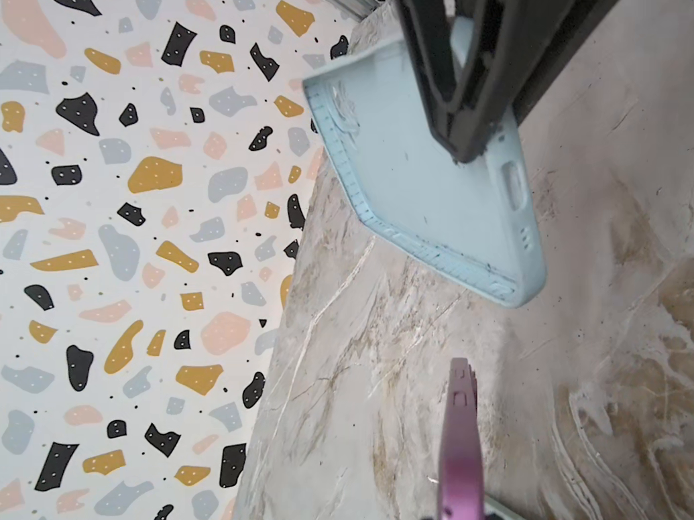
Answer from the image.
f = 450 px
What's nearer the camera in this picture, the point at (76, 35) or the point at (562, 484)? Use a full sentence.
Of the point at (76, 35) and the point at (562, 484), the lower depth value goes to the point at (562, 484).

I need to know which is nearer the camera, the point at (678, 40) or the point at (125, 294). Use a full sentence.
Comparing the point at (678, 40) and the point at (125, 294), the smaller distance from the camera belongs to the point at (678, 40).

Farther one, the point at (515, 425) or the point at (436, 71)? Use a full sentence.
In this photo, of the point at (515, 425) and the point at (436, 71), the more distant one is the point at (515, 425).

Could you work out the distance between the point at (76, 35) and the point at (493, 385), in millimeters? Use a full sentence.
The vector from the point at (76, 35) to the point at (493, 385) has a length of 609mm.

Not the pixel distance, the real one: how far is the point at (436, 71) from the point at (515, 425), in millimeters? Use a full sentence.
The distance separating the point at (436, 71) and the point at (515, 425) is roughly 215mm.

